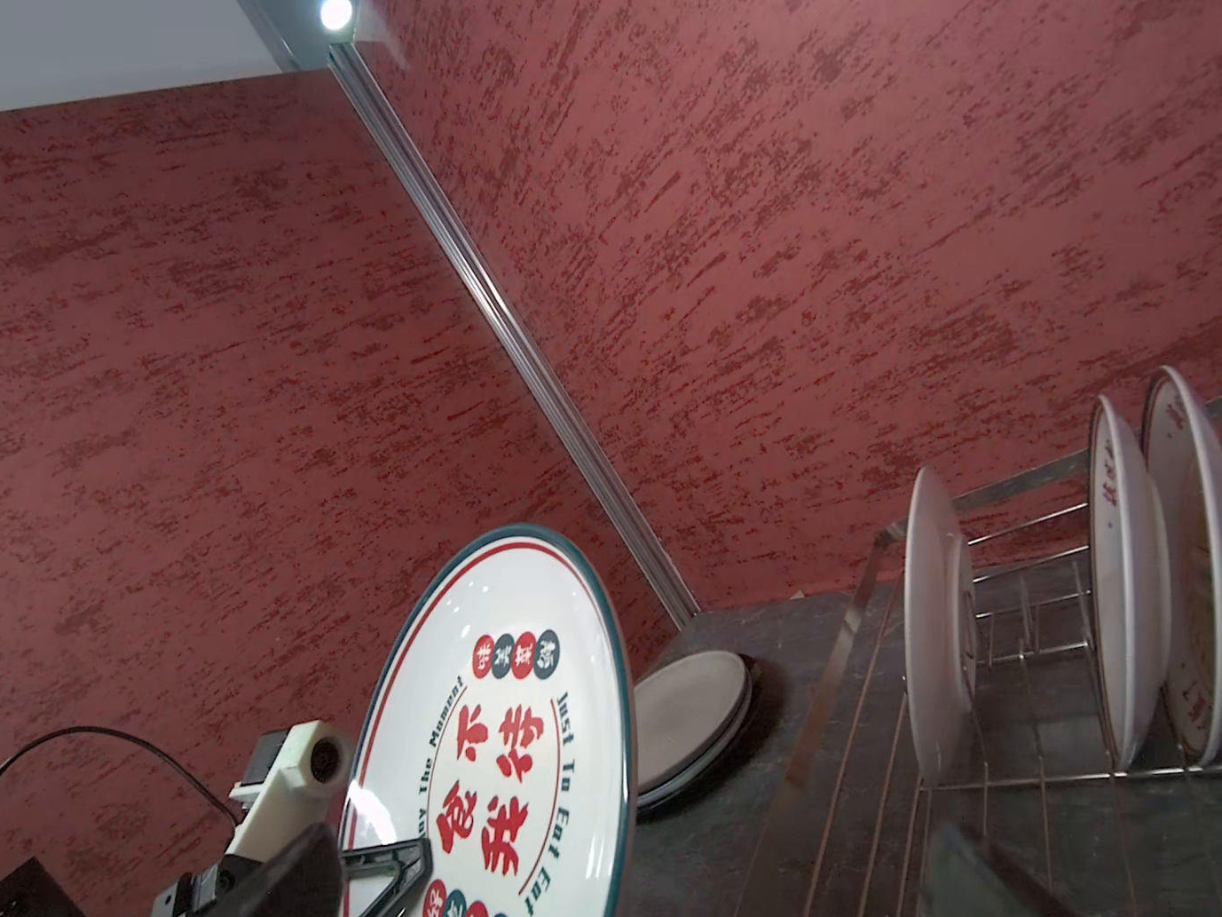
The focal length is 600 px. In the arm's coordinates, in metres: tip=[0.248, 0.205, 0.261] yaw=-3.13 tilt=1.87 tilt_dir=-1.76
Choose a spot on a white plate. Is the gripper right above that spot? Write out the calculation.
White plate: at (496, 748)
Spot straight below the gripper: below the image
Offset right in the image ≈ -0.068 m
Offset up in the image ≈ 0.140 m
Image right, in the arm's axes = (cos(yaw), sin(yaw)) = (cos(-3.13), sin(-3.13)) = (-1.000, -0.012)
Image up, in the arm's axes = (-sin(yaw), cos(yaw)) = (0.012, -1.000)
Move = offset right * image right + offset up * image up = -0.068 * (-1.000, -0.012) + 0.140 * (0.012, -1.000) = (0.070, -0.139) m
Target = tip + move = (0.248, 0.205) + (0.070, -0.139) = (0.318, 0.066) m
Length of the move = sqrt(0.070^2 + (-0.139)^2) = 0.156 m
Lined up (within 0.02 m)? 0.156 >= 0.02, so no
